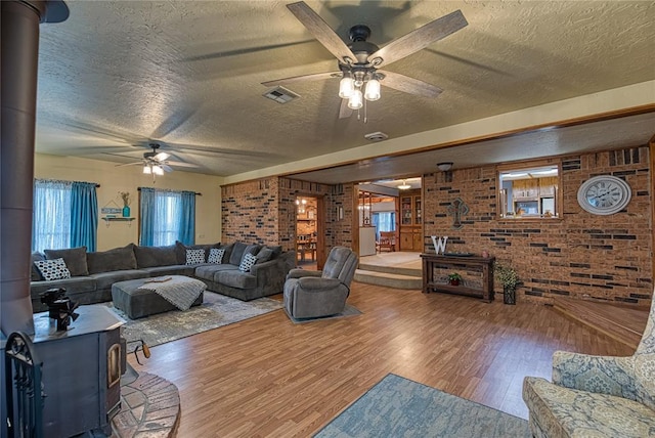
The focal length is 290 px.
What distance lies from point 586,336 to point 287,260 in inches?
177

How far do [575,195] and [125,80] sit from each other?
6083 mm

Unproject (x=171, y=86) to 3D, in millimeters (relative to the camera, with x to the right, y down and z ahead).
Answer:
(-1469, -1247, 2764)

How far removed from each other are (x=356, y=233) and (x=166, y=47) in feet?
19.6

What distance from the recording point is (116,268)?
554 centimetres

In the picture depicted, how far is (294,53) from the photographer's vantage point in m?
2.23

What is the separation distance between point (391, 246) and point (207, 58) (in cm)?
945

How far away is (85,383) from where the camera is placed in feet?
5.30

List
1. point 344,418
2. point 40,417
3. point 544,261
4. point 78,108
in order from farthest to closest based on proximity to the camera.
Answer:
point 544,261
point 78,108
point 344,418
point 40,417

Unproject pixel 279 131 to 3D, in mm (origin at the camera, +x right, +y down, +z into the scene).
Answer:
(-657, -1208, 4055)

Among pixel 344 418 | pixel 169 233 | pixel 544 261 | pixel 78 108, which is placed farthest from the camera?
pixel 169 233

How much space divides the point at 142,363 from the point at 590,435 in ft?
10.7

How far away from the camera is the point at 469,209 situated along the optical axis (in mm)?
5621

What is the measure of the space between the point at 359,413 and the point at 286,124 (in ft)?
10.5

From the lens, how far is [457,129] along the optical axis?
3.73 metres

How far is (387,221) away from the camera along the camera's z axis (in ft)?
39.0

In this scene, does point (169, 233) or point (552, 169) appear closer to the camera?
point (552, 169)

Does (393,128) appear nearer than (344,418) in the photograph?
No

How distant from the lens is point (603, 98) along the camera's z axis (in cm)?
279

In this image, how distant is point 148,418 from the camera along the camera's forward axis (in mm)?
1905

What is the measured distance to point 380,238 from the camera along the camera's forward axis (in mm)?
11055

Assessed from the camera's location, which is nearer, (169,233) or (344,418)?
(344,418)

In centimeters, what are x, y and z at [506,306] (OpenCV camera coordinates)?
(290, 142, 477)
